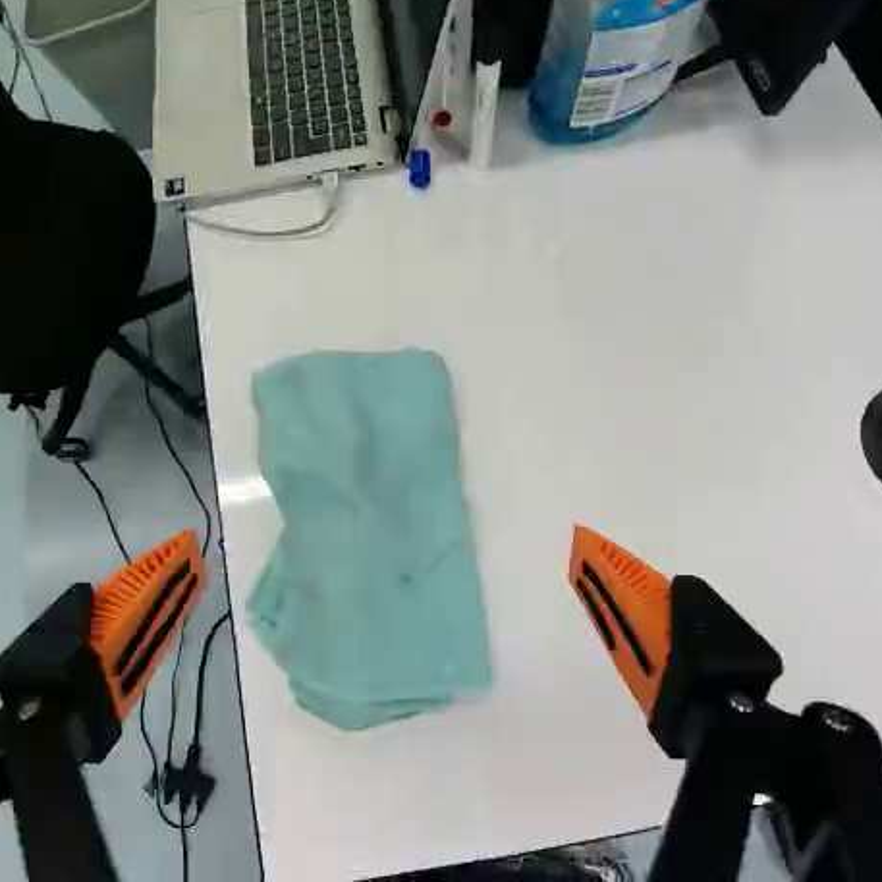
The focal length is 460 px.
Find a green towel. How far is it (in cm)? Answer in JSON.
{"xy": [373, 552], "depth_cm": 28.7}
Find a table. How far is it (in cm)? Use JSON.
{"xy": [678, 303], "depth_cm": 34.4}
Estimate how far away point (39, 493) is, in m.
1.219
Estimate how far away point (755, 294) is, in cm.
33.9
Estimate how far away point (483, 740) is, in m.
0.290
